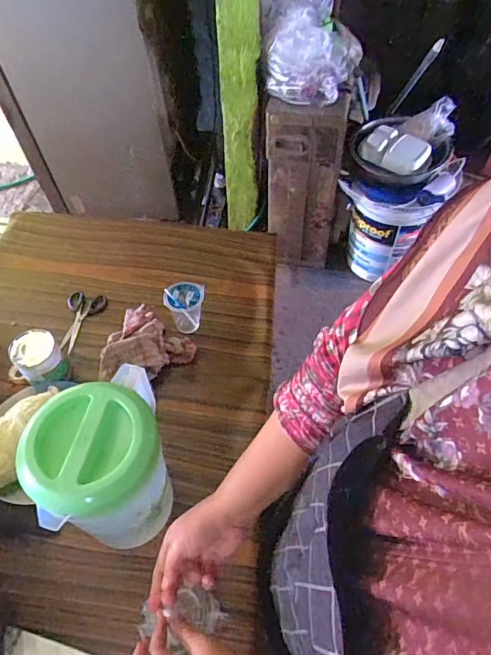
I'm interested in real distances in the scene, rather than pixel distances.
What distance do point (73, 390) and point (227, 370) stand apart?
348 mm

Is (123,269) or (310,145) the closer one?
(123,269)

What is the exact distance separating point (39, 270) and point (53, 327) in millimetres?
159

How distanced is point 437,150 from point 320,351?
124.0 cm

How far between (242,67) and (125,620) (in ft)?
4.222

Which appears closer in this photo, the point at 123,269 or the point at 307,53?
the point at 123,269

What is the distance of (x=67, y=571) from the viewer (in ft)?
2.206

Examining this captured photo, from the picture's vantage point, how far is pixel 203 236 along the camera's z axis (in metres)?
1.074

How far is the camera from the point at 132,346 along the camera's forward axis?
826 millimetres

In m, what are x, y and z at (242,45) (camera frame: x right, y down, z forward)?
(-0.009, -0.732, 1.197)

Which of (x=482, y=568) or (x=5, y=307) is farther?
(x=5, y=307)

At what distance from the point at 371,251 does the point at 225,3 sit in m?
0.897

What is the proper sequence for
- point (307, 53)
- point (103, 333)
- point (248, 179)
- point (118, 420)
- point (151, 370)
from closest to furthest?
point (118, 420), point (151, 370), point (103, 333), point (307, 53), point (248, 179)

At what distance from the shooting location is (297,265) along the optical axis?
1.771 meters

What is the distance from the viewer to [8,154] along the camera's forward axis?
7.818 feet

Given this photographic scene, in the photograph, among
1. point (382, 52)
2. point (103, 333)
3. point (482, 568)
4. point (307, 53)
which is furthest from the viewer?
point (382, 52)

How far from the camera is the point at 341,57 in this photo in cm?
132.2

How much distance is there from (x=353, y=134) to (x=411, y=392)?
1390mm

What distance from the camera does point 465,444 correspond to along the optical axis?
24.5cm

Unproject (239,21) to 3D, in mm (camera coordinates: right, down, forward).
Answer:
(-14, -756, 1140)

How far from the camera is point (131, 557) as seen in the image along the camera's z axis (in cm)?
68.2

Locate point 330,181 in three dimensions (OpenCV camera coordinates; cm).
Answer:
(28.2, -48.6, 153.6)

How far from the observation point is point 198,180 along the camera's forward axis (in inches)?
88.21
